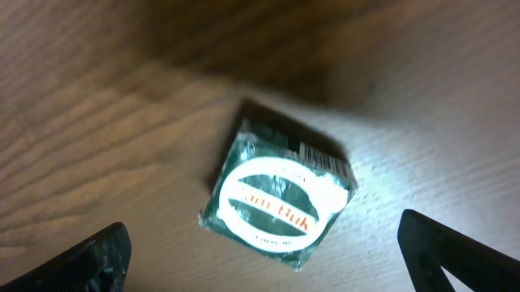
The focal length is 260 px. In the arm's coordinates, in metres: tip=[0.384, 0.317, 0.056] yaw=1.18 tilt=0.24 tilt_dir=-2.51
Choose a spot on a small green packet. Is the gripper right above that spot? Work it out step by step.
Small green packet: pixel (276, 199)
Going straight down, the gripper lands at: (273, 194)
Offset right in the image: about 0.001 m
Offset up in the image: about -0.003 m
Image right, in the arm's axes = (cos(yaw), sin(yaw)) = (cos(1.18), sin(1.18)) = (0.381, 0.925)
Image up, in the arm's axes = (-sin(yaw), cos(yaw)) = (-0.925, 0.381)
Move = offset right * image right + offset up * image up = 0.001 * (0.381, 0.925) + (-0.003) * (-0.925, 0.381) = (0.003, 0.000) m
Goal = tip + move = (0.384, 0.317) + (0.003, 0.000) = (0.387, 0.317) m
Length of the move = sqrt(0.003^2 + 0.000^2) = 0.003 m
Lined up (within 0.02 m)? 0.003 < 0.02, so yes
